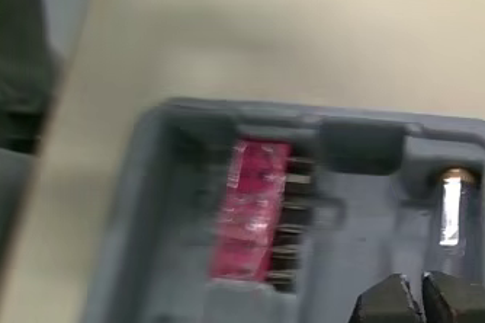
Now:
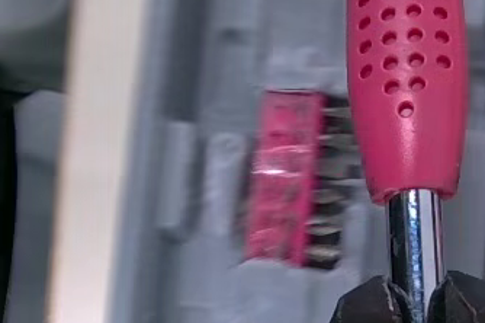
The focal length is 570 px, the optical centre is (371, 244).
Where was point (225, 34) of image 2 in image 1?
[160, 320]
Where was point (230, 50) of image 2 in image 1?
out of view
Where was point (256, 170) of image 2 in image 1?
out of view
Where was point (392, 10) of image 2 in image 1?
out of view
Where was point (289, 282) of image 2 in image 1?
out of view
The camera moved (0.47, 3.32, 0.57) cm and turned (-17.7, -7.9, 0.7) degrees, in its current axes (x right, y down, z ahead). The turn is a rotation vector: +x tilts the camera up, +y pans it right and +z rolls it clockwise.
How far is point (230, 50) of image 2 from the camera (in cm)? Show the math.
Same point in image 1: out of view, so can't triangulate
Depth by eye ≈ 16.4 cm
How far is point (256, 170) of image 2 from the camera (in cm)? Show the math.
Same point in image 1: out of view, so can't triangulate
Depth by eye ≈ 15.3 cm
